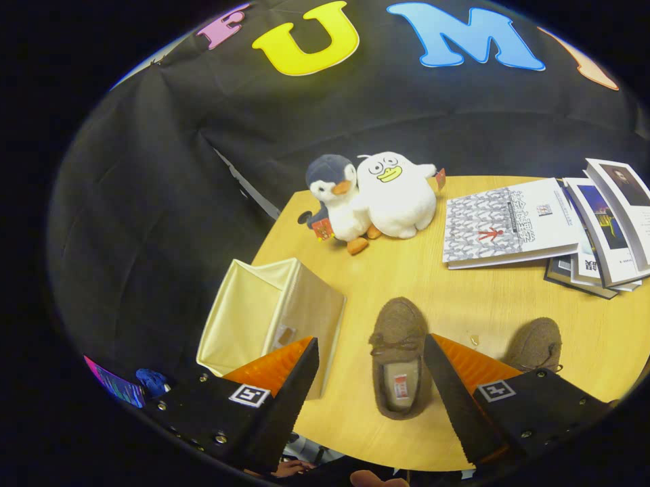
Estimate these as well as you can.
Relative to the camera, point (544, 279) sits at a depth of 8.9 in.
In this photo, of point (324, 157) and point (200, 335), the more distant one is point (200, 335).
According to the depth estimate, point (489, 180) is 16.7 in from the camera.
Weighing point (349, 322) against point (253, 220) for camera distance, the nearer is point (349, 322).
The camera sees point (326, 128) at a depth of 24.2 in.
